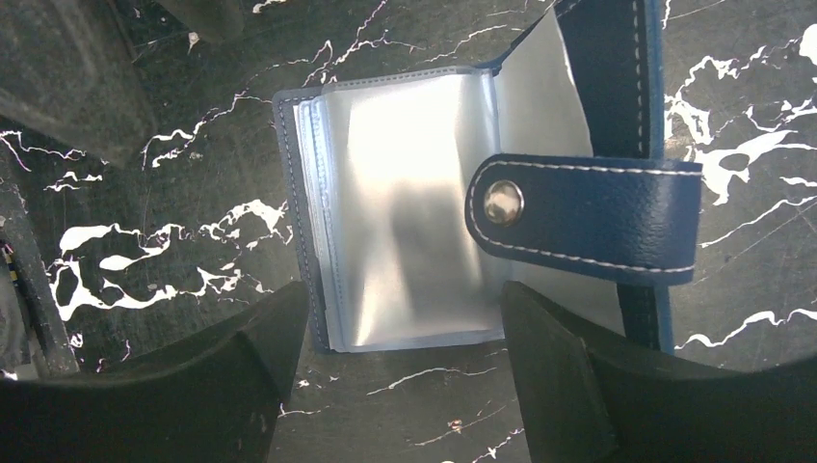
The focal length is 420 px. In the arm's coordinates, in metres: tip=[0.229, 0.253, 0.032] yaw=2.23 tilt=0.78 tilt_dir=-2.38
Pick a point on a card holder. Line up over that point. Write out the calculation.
Card holder: at (373, 265)
Spot straight below the gripper: (390, 281)
Gap right in the image: about -0.006 m
Gap up in the image: about 0.006 m
Image right, in the arm's axes = (cos(yaw), sin(yaw)) = (cos(2.23), sin(2.23)) = (-0.612, 0.790)
Image up, in the arm's axes = (-sin(yaw), cos(yaw)) = (-0.790, -0.612)
Move = gap right * image right + gap up * image up = -0.006 * (-0.612, 0.790) + 0.006 * (-0.790, -0.612) = (-0.001, -0.008) m
Target = tip + move = (0.229, 0.253) + (-0.001, -0.008) = (0.228, 0.245) m
Distance to move = sqrt((-0.001)^2 + (-0.008)^2) = 0.008 m
Lined up to begin with (within 0.02 m)? 0.008 < 0.02, so yes
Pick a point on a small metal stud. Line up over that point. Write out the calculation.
Small metal stud: at (503, 195)
Spot straight below the gripper: (390, 281)
Gap right in the image: about 0.033 m
Gap up in the image: about 0.031 m
Image right, in the arm's axes = (cos(yaw), sin(yaw)) = (cos(2.23), sin(2.23)) = (-0.612, 0.790)
Image up, in the arm's axes = (-sin(yaw), cos(yaw)) = (-0.790, -0.612)
Move = gap right * image right + gap up * image up = 0.033 * (-0.612, 0.790) + 0.031 * (-0.790, -0.612) = (-0.045, 0.007) m
Target = tip + move = (0.229, 0.253) + (-0.045, 0.007) = (0.184, 0.260) m
Distance to move = sqrt((-0.045)^2 + 0.007^2) = 0.046 m
Lined up to begin with (within 0.02 m)? 0.046 >= 0.02, so no
